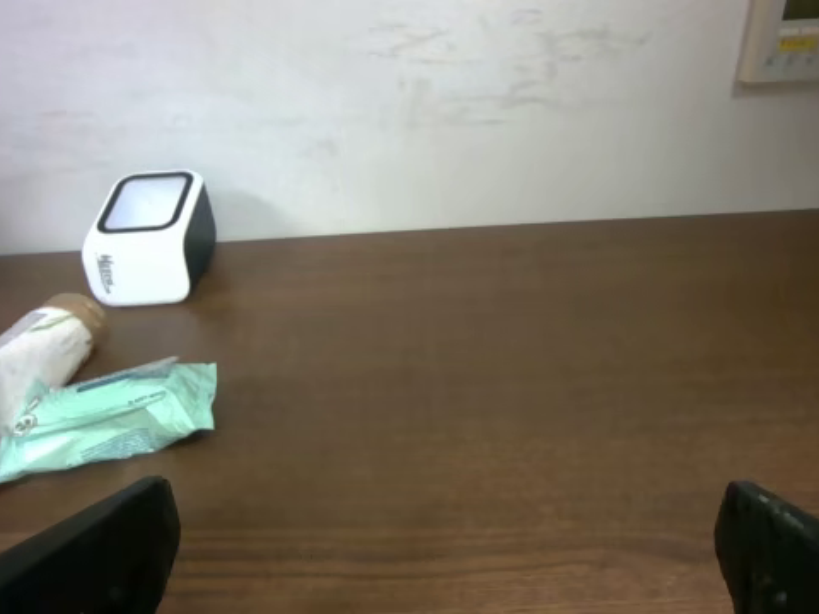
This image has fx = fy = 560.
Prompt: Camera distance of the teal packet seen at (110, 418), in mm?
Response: 327 mm

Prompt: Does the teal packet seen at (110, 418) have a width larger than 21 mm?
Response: yes

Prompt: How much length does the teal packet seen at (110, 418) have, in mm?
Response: 120 mm

